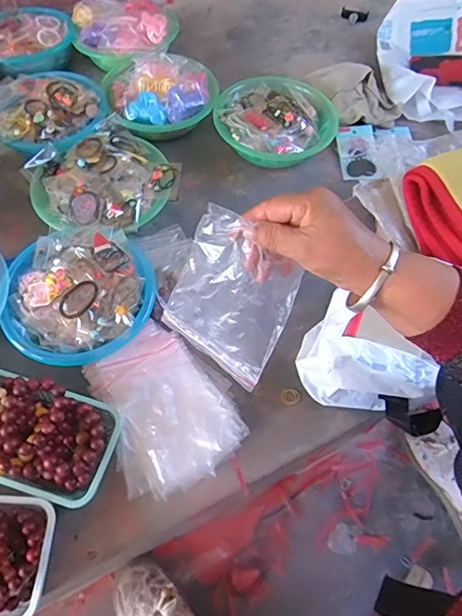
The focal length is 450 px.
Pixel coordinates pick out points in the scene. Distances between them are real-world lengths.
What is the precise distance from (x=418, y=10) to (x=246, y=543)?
1180 mm

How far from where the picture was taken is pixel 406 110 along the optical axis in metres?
0.977

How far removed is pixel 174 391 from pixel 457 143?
2.233 feet

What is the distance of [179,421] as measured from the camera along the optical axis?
609 millimetres

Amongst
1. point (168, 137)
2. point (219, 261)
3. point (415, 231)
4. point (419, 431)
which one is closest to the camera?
point (219, 261)

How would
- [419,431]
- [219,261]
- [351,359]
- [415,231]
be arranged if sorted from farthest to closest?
1. [415,231]
2. [419,431]
3. [351,359]
4. [219,261]

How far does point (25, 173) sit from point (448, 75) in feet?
3.044

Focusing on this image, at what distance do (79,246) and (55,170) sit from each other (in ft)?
0.663

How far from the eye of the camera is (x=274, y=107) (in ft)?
2.941

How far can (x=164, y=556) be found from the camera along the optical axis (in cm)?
73.6

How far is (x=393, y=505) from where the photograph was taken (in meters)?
0.805

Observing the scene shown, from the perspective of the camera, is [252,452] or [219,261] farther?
[252,452]

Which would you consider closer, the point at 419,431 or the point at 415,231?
the point at 419,431

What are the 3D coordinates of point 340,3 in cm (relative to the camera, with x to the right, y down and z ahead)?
(29.7, -82.9, 119.1)

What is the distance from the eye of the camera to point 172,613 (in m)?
0.657

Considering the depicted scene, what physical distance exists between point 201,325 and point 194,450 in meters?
0.222

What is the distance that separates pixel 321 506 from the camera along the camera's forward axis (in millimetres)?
792

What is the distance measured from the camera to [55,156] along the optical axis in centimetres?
77.2

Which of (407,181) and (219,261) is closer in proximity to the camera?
(219,261)

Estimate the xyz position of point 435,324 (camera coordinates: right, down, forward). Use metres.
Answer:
(0.159, 0.012, 0.360)

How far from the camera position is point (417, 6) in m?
1.025

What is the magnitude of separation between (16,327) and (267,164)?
53.9 centimetres

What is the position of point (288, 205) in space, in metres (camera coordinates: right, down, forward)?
(0.045, -0.082, 0.355)
